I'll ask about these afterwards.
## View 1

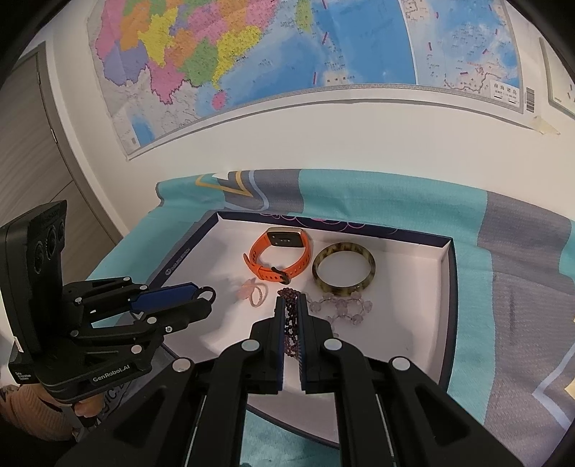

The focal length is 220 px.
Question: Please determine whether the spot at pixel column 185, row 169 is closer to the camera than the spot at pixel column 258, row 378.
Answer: nope

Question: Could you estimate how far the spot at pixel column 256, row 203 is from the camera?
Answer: 0.373 m

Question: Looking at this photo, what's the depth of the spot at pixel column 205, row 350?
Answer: 0.182 m

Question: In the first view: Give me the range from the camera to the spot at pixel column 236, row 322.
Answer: 0.199 m

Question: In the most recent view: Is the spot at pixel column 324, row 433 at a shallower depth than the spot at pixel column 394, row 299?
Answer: yep

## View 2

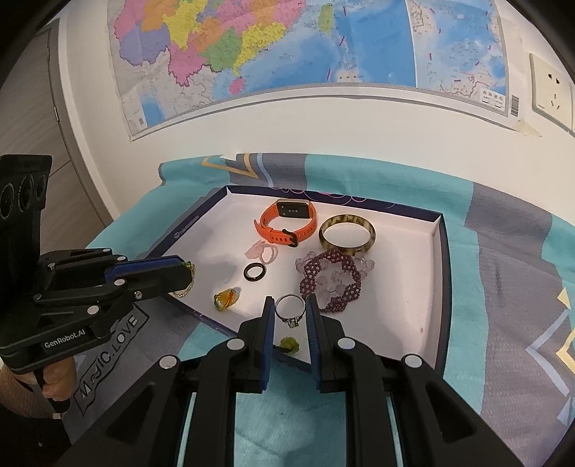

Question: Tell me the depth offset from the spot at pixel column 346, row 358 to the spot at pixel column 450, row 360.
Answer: 0.048 m

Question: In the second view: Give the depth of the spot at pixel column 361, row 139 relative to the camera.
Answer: 0.273 m

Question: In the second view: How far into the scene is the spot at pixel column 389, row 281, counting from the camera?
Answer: 0.185 m

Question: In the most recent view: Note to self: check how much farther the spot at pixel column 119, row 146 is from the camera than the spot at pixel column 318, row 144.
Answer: 0.285 m

